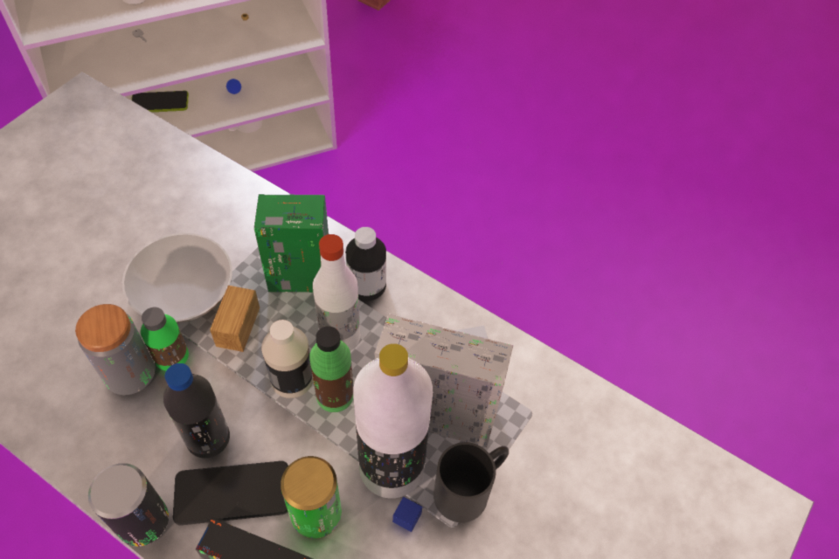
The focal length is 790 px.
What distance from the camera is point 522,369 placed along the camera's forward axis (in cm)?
116.0

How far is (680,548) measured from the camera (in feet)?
3.353

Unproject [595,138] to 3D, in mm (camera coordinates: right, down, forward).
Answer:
(519, -416, 2331)

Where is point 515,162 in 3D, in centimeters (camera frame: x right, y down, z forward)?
(27.4, -33.4, 226.6)

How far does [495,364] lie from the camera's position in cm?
94.4

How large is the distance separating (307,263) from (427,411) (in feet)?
1.215

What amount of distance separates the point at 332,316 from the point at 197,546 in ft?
1.092

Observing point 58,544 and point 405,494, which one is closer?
point 405,494

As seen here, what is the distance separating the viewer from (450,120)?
2350 millimetres

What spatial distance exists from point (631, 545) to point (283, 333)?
0.526 m

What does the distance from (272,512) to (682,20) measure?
2.276 meters

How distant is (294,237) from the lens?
1.100 metres

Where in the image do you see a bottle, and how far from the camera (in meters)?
(392,422), 0.847 meters

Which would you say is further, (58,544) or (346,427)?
(58,544)

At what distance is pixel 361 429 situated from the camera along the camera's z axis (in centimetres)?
89.8

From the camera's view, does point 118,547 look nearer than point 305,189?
Yes

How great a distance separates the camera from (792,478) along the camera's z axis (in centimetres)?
176.5

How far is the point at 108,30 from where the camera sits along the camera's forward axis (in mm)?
1700
